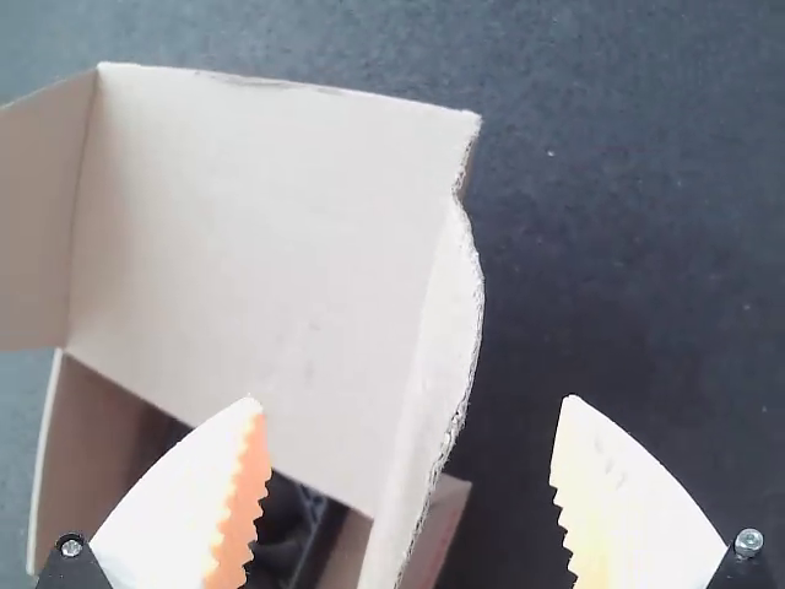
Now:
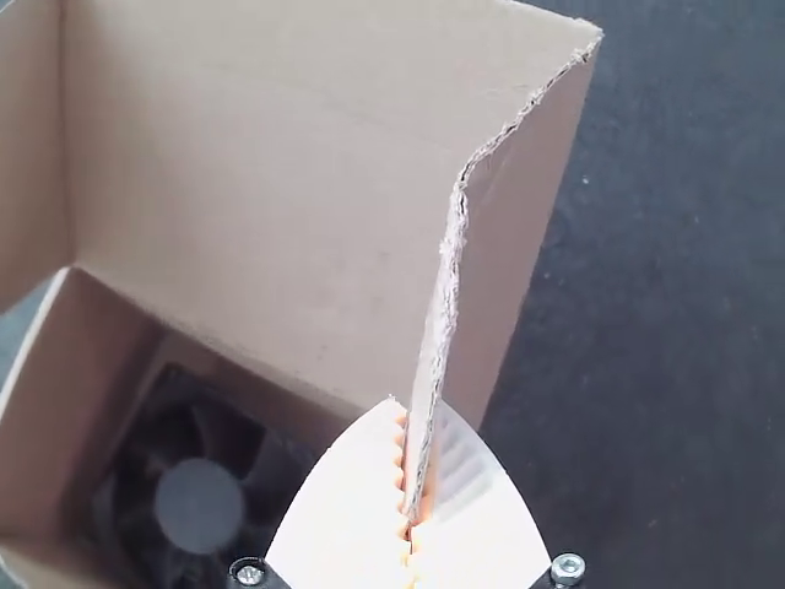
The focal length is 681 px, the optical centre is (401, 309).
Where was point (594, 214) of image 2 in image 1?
[561, 192]
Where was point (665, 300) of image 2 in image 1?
[643, 281]
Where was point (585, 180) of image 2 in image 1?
[550, 153]
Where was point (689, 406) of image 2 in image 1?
[673, 396]
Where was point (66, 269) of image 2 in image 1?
[60, 352]
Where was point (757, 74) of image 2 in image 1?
out of view
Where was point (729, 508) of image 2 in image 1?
[719, 501]
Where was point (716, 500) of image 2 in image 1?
[705, 492]
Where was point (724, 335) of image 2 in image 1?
[712, 314]
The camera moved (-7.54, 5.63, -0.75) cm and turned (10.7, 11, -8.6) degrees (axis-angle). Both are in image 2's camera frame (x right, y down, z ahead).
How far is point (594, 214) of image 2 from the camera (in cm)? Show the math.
Same point in image 1: (561, 192)
Lens distortion: too large to triangulate
Estimated depth ≈ 31.0 cm
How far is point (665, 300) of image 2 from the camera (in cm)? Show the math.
Same point in image 1: (643, 281)
Lens distortion: too large to triangulate
Estimated depth ≈ 29.2 cm
